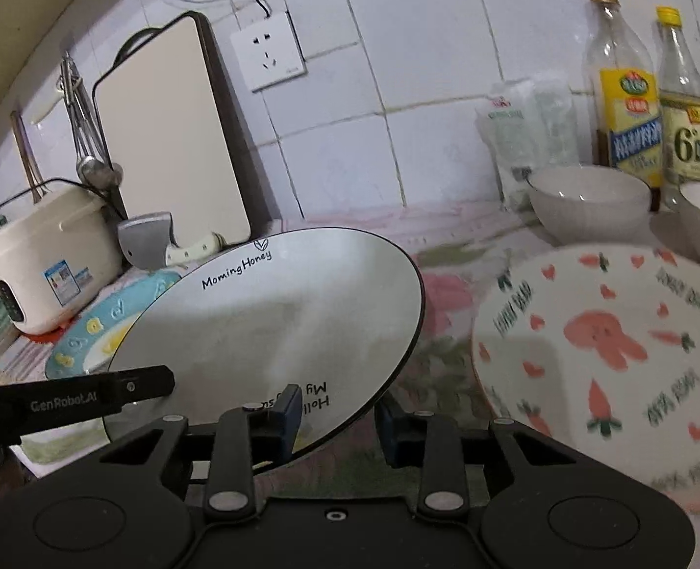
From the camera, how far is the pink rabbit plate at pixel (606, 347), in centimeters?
17.5 centimeters
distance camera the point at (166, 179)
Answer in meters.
0.506 meters
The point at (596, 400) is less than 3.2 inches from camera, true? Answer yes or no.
No
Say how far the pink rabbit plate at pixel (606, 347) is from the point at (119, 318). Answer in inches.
20.0 inches
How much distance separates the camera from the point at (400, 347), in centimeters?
14.7 centimeters
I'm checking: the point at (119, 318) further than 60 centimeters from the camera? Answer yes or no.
No
